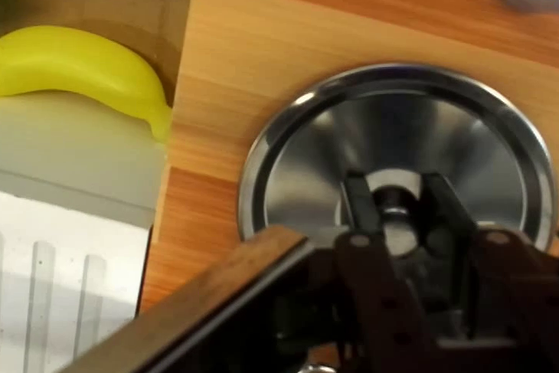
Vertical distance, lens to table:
16.5 centimetres.
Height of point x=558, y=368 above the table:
9.9 centimetres.
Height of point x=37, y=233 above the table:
0.0 centimetres.
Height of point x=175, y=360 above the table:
9.5 centimetres.
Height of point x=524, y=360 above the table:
9.1 centimetres.
